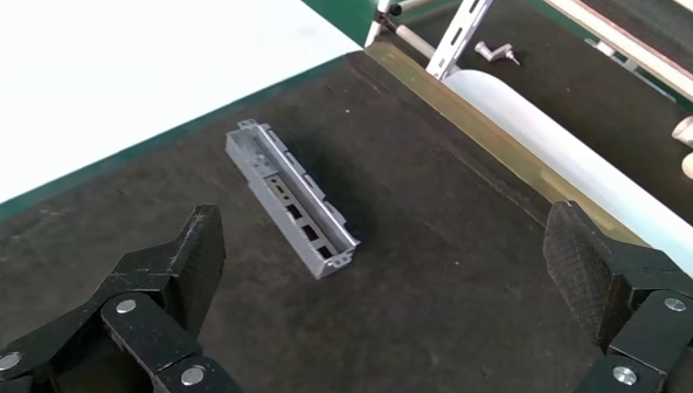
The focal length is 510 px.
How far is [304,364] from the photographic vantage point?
1.006 feet

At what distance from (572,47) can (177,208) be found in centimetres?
156.2

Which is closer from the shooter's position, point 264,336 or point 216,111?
point 264,336

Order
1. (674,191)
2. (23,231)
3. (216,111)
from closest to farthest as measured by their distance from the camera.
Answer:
1. (23,231)
2. (216,111)
3. (674,191)

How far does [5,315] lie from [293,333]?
159mm

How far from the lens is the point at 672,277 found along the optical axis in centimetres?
11.7

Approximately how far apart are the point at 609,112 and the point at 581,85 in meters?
0.112

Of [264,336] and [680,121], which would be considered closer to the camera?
[264,336]

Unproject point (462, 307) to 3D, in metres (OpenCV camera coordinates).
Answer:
(0.083, 0.079, 0.365)

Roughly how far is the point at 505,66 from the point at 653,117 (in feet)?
1.579

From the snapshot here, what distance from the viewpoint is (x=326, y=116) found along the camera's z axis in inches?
17.53

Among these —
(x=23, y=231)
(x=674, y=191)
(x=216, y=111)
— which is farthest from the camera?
(x=674, y=191)

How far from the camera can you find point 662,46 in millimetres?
889

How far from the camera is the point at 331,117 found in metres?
0.447

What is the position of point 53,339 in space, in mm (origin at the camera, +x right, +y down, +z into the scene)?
(-57, 28, 98)

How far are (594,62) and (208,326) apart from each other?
5.252 feet

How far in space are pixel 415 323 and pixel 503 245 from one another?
0.115m

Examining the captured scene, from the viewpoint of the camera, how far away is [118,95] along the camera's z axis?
422 mm

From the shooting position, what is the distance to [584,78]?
4.868 ft

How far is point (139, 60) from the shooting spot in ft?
1.490

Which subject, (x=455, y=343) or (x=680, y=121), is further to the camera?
(x=680, y=121)

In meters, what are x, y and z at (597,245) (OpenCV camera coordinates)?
(0.066, 0.013, 0.132)

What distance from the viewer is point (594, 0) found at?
3.050ft
